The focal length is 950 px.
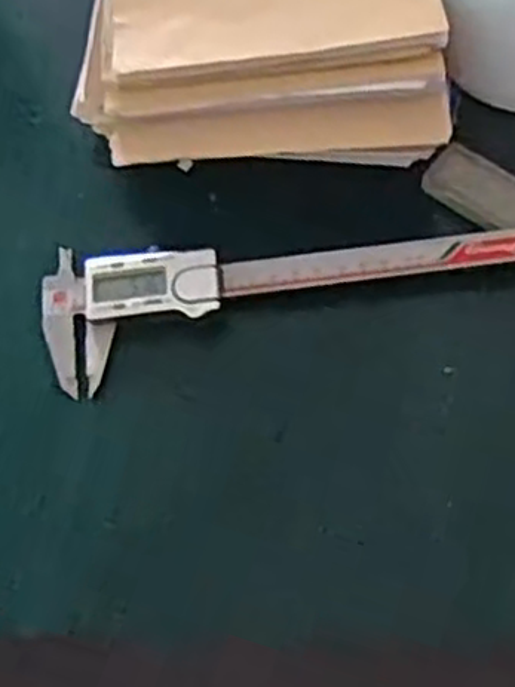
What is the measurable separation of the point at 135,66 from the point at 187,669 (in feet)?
0.829

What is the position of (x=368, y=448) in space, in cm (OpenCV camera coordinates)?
(5.0, 4.7, 41.8)

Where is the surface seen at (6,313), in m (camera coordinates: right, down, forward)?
(-0.112, -0.013, 0.446)

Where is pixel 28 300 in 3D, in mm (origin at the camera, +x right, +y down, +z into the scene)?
(-102, -19, 445)

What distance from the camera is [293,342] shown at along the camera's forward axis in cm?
43.6

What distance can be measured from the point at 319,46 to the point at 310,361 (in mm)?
136

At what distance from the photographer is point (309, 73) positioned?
1.370 ft

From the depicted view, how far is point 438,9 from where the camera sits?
41.1 centimetres

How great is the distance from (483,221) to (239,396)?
0.138 metres

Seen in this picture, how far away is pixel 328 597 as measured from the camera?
382 millimetres

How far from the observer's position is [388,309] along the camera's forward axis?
0.440m

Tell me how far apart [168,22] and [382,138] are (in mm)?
108

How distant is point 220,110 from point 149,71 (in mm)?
33

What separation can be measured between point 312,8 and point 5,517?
256 millimetres

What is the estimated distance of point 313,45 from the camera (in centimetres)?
41.6

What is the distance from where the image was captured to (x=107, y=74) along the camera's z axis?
1.392 feet

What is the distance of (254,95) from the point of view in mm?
421

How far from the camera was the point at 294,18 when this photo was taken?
0.427 meters
